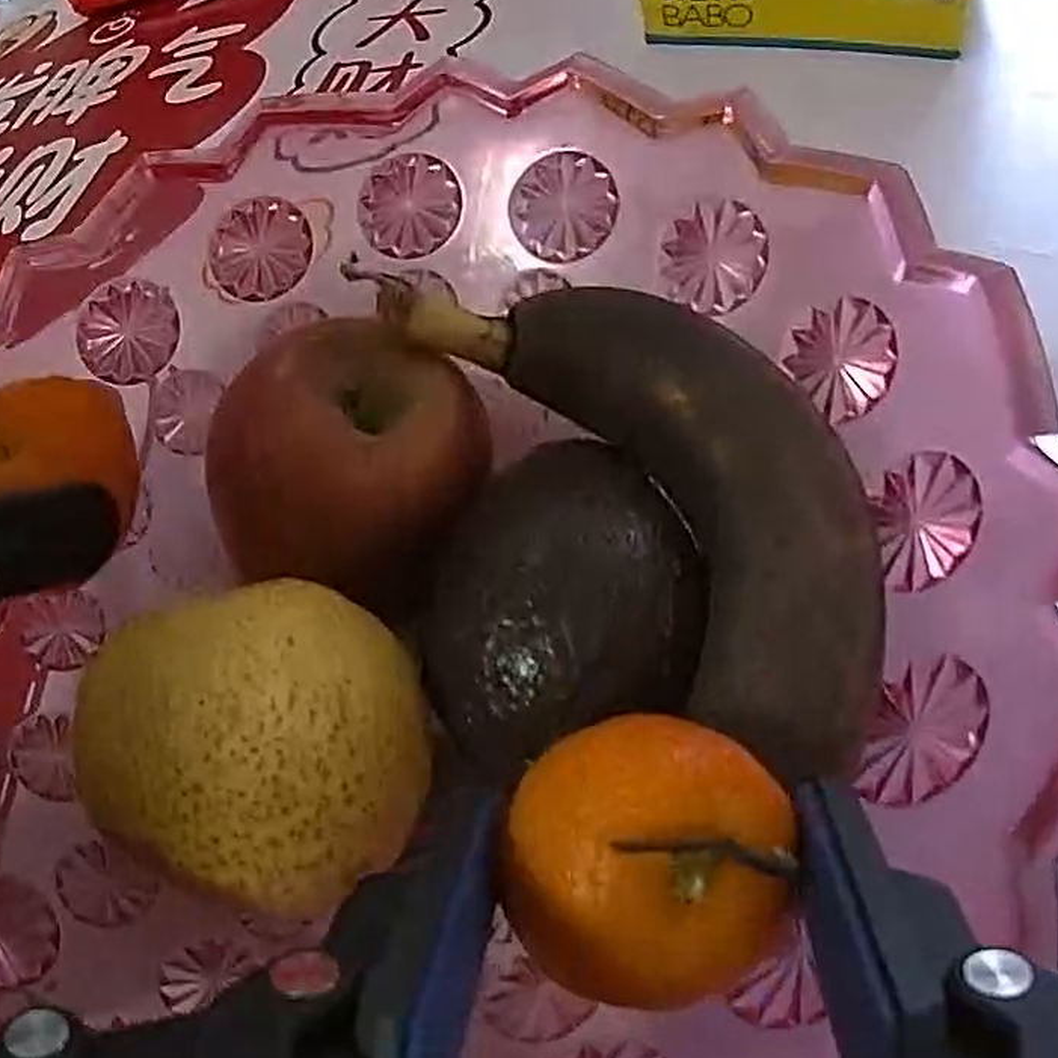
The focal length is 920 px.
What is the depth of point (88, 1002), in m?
0.135
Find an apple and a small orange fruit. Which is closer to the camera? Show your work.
Apple: pixel (353, 441), depth ≈ 17.3 cm
Small orange fruit: pixel (646, 931), depth ≈ 10.2 cm
Compare the depths: 10.2 < 17.3
Answer: small orange fruit
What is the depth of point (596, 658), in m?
0.155
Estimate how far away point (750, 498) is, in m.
0.164
